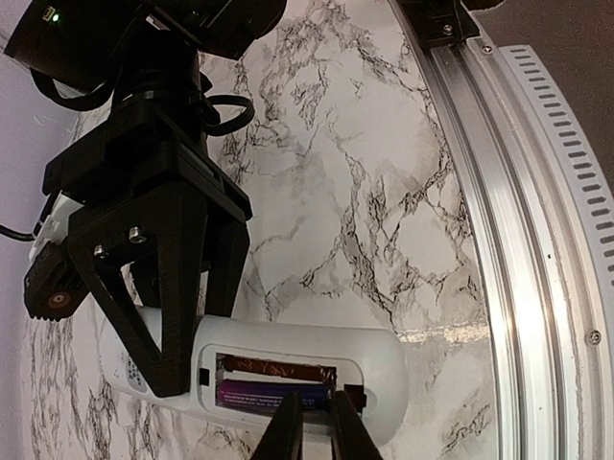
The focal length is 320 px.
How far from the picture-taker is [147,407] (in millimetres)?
265

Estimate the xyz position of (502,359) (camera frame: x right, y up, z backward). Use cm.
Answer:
(12.5, -8.1, -17.9)

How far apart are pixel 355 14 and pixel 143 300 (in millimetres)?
400

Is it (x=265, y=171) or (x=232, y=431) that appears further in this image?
(x=265, y=171)

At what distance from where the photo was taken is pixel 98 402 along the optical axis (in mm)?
292

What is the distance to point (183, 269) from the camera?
10.9 centimetres

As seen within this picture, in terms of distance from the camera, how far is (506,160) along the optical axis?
221 mm

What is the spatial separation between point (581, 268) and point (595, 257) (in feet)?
0.050

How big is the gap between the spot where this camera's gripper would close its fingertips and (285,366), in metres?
0.019

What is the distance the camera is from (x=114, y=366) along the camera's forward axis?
12.0cm

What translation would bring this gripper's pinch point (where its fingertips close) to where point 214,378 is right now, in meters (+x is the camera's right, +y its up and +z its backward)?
(-0.038, 0.000, -0.017)

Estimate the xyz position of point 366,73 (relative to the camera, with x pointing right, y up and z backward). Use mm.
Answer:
(55, 168, -301)

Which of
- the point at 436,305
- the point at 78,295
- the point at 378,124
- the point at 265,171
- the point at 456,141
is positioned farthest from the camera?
the point at 265,171

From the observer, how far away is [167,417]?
0.253 metres

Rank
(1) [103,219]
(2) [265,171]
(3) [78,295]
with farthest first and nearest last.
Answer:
(2) [265,171] → (3) [78,295] → (1) [103,219]

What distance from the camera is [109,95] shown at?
15.1 cm

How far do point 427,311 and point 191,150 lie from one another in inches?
6.96

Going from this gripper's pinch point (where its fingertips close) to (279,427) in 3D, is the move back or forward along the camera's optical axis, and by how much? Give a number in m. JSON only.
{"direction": "back", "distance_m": 0.023}

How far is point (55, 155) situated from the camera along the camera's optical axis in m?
0.564

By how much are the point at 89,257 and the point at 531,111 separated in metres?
0.325

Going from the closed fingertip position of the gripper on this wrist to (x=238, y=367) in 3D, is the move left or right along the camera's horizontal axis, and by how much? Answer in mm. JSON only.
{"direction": "left", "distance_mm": 29}

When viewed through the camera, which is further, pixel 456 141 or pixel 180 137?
pixel 456 141

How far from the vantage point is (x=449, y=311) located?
203 mm

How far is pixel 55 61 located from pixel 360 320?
0.246 metres

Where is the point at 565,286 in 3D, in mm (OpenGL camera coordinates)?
(174, -34, -175)

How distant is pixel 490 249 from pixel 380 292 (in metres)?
0.086

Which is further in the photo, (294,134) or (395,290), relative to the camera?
(294,134)
